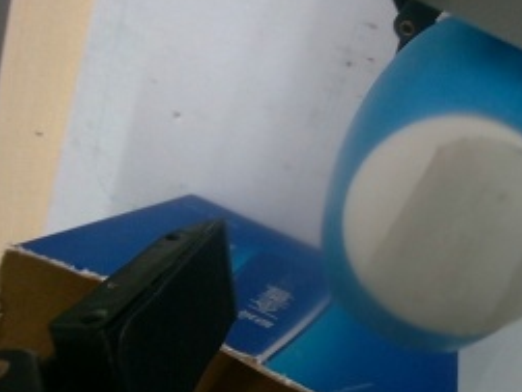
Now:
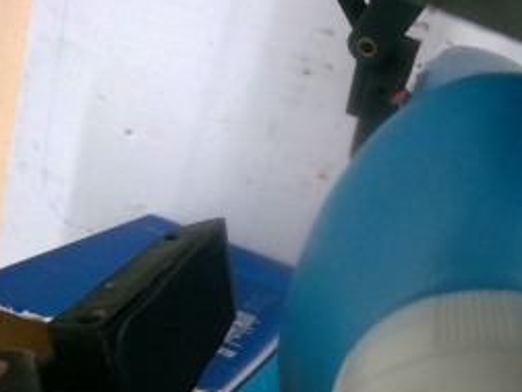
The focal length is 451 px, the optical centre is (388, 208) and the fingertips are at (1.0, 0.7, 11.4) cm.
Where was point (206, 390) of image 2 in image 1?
[245, 354]
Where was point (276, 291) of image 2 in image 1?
[308, 272]
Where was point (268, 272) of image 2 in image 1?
[299, 255]
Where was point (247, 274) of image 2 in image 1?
[280, 255]
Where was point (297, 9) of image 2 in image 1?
[342, 3]
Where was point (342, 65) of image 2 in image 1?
[383, 57]
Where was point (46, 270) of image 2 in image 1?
[93, 239]
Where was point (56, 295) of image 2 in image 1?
[103, 259]
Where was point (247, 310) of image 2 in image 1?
[283, 287]
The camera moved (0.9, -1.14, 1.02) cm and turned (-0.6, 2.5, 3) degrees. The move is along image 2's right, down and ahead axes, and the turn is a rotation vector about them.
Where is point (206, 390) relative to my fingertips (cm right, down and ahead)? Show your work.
In image 1: (245, 354)
Lens distortion: small
Corrected for the turn = (245, 354) rotated by (0.6, -2.5, -3) degrees = (231, 359)
Disparity in y = 359 - 390 = -31 px
Pixels from centre = 359 - 208 = 151 px
Depth = (focal length · move down - pixels from centre · move ahead) / disparity = (451 · (-1.14) - 151 · 1.02) / (-31) = (-514.14 - 154.02) / (-31) = -668.16 / (-31) = 21.6 cm
Right of the camera = (x - centre x) · depth / focal length = (206 - 388) · 21.6 / 451 = -8.7 cm
Down from the camera = (y - centre y) · depth / focal length = (390 - 208) · 21.6 / 451 = 8.7 cm
From the fingertips = (right, down, depth) - fingertips = (-8.7, 8.7, 21.6) - (1.0, 0.7, 11.4) = (-9.7, 8.0, 10.2) cm
Between the fingers? no
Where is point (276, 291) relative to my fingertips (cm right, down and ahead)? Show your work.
In image 1: (308, 272)
Lens distortion: small
Corrected for the turn = (308, 272) rotated by (0.6, -2.5, -3) degrees = (291, 272)
Disparity in y = 272 - 291 = -19 px
Pixels from centre = 272 - 208 = 64 px
Depth = (focal length · move down - pixels from centre · move ahead) / disparity = (451 · (-1.14) - 64 · 1.02) / (-19) = (-514.14 - 65.28) / (-19) = -579.42 / (-19) = 30.5 cm
Right of the camera = (x - centre x) · depth / focal length = (276 - 388) · 30.5 / 451 = -7.6 cm
Down from the camera = (y - centre y) · depth / focal length = (291 - 208) · 30.5 / 451 = 5.6 cm
From the fingertips = (right, down, depth) - fingertips = (-7.6, 5.6, 30.5) - (1.0, 0.7, 11.4) = (-8.6, 4.9, 19.1) cm
Between the fingers? no
